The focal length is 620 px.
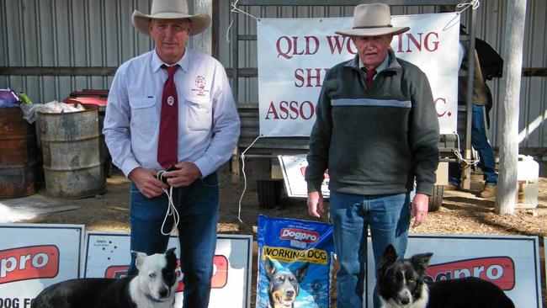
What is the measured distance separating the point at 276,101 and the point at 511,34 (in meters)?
2.68

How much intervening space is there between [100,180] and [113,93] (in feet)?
17.0

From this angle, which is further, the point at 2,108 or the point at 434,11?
the point at 434,11

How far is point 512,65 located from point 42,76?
7.26 m

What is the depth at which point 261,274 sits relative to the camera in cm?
412

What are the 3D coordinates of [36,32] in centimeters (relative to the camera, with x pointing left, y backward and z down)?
(383, -1007, -197)

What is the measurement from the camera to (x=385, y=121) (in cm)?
312

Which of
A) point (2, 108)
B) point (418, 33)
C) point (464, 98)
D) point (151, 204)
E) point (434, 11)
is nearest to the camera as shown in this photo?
point (151, 204)

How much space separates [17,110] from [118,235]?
4.28 meters

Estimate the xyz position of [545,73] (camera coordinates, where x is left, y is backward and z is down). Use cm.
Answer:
(-431, -984, -127)

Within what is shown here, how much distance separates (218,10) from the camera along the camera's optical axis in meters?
9.71

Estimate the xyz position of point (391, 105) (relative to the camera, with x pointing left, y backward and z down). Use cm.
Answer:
(-59, -310, -24)

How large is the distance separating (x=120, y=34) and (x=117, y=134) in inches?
288

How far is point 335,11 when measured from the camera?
9.76 m

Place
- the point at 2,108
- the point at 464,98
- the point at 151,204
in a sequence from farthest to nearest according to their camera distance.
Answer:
the point at 2,108
the point at 464,98
the point at 151,204

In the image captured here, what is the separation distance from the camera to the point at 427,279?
3.67 meters

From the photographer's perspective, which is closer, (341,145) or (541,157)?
(341,145)

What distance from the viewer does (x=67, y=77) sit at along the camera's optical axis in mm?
10156

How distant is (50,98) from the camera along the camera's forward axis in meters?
10.2

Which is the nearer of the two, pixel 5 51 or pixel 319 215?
pixel 319 215

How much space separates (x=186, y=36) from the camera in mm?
3174

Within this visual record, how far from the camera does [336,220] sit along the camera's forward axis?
10.9 ft

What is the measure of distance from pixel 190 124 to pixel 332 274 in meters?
2.13
